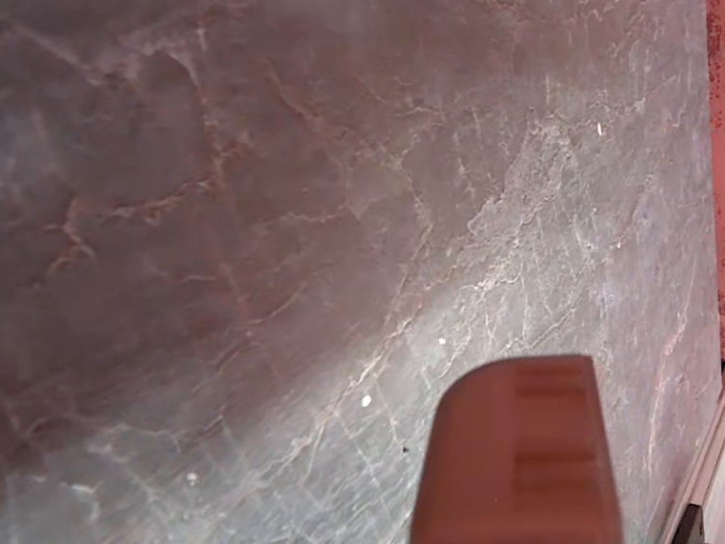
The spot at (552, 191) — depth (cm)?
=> It's 27.6 cm away.
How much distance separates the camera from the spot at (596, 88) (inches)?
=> It's about 12.3 in away.
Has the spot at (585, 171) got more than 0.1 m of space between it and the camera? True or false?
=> True
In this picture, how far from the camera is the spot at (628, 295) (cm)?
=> 35.4 cm or so.
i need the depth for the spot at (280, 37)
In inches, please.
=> Approximately 6.4 in.
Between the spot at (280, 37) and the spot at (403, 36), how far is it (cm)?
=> The distance is about 4.8 cm.
